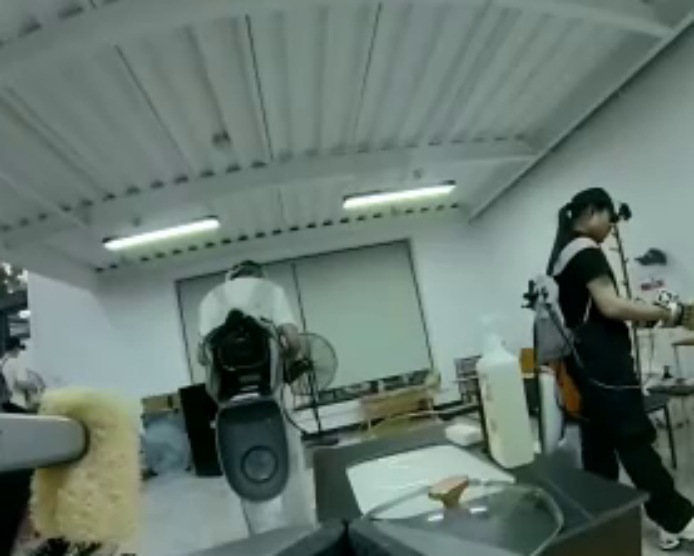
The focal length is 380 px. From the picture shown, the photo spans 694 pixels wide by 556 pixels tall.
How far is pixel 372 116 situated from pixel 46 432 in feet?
11.477

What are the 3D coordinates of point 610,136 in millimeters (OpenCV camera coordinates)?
(2431, -1398, 3104)

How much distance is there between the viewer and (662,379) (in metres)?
2.183

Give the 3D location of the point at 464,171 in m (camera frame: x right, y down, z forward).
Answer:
(1.437, -1.335, 4.567)

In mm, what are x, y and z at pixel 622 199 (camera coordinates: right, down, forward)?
(2516, -800, 3063)

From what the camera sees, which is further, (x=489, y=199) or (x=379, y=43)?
(x=489, y=199)

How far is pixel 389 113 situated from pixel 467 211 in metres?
2.675

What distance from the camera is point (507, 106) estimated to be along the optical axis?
11.126 feet

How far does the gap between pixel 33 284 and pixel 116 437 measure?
6.335 m

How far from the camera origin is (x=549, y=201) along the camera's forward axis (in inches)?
161.29

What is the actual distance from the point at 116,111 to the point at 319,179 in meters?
1.942

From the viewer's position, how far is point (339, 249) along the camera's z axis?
5.417m

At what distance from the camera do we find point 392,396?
4826 mm

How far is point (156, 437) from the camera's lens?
410.8 centimetres

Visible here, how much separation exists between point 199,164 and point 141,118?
82.5cm

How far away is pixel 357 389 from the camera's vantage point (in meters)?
5.124

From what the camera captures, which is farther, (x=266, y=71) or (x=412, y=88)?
(x=412, y=88)

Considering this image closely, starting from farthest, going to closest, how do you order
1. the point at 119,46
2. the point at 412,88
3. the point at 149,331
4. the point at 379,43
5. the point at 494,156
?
the point at 149,331 > the point at 494,156 > the point at 412,88 > the point at 379,43 > the point at 119,46

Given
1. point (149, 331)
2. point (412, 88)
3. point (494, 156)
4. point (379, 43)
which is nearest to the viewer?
point (379, 43)

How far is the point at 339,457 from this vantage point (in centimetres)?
103.5

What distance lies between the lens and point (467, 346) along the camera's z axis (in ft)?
17.188

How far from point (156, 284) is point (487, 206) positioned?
4782 millimetres

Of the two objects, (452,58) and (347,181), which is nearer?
(452,58)
